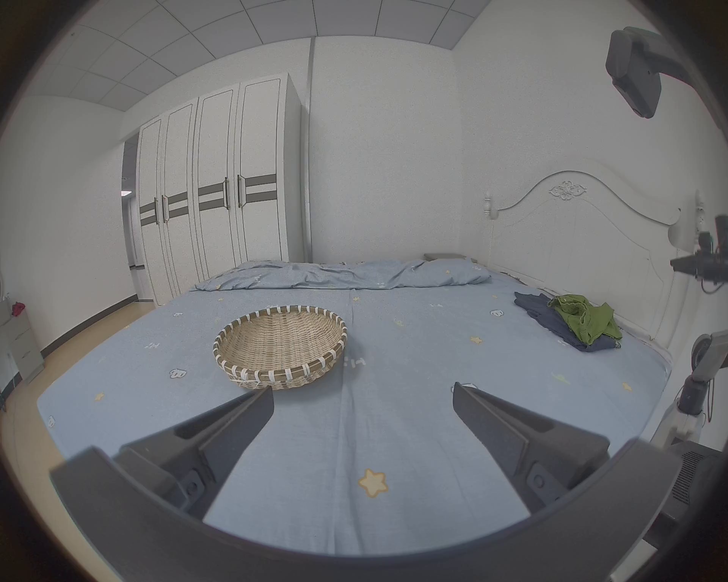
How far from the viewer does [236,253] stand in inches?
52.34

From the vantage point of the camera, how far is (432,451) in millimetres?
218

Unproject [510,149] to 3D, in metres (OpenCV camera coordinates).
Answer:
(1.018, -0.987, 0.981)

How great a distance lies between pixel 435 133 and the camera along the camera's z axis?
1.560m

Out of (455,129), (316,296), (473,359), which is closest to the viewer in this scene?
(473,359)

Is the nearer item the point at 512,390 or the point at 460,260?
the point at 512,390

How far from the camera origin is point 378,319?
60.4 centimetres

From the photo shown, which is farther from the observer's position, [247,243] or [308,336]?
[247,243]

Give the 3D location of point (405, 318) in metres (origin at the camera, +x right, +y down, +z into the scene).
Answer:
(0.132, 0.085, 0.611)

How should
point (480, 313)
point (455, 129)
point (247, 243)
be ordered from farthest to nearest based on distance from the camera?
point (455, 129) → point (247, 243) → point (480, 313)

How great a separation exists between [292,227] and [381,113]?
4.620 ft

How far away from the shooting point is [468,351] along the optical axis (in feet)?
1.420

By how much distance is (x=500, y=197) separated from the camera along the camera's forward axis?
3.846 feet

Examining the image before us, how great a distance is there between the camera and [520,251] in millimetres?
1036

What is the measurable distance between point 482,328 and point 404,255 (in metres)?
1.481

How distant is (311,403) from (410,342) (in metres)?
0.281

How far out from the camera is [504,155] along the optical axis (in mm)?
1048

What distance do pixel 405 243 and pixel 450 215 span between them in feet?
1.856

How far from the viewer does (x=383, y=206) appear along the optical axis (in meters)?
1.788

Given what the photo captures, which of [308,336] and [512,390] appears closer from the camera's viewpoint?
[512,390]

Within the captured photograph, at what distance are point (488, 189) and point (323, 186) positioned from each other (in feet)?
4.704

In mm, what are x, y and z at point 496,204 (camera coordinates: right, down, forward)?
(992, -650, 1229)

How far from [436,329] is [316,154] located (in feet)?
6.085
